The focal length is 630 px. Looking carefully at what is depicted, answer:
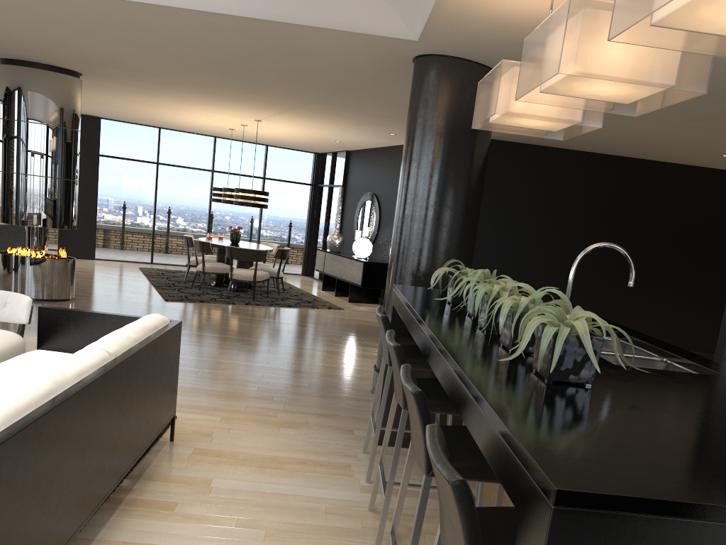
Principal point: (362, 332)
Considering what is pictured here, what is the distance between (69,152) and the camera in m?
7.45

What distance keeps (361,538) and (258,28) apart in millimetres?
3693

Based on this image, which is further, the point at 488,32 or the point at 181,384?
the point at 181,384

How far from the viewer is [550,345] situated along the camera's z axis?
1794mm

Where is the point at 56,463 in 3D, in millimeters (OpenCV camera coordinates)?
(-1025, 436, 2091)

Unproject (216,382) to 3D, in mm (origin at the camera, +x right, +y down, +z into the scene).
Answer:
(-1206, 408, 5154)

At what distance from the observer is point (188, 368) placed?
5.46m

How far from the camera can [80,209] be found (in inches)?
478

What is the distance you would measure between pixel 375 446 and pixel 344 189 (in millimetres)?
9773

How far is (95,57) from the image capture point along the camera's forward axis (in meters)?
6.42

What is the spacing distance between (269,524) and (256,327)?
4.86 m

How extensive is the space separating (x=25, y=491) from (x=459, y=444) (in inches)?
54.8

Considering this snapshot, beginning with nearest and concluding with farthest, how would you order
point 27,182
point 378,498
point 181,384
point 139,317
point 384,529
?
point 384,529 → point 378,498 → point 139,317 → point 181,384 → point 27,182

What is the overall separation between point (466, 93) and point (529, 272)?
4548 millimetres

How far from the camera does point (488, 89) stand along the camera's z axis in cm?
327

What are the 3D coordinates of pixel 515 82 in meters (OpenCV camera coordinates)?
(0.75, -1.22, 3.05)

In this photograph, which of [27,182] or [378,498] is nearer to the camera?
[378,498]

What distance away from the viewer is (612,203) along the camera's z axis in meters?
8.84

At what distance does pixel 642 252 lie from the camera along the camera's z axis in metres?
8.98

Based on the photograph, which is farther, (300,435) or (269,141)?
(269,141)

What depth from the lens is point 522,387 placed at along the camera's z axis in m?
1.71

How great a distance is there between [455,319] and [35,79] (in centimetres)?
658

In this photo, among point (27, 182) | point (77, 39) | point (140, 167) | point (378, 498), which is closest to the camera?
point (378, 498)
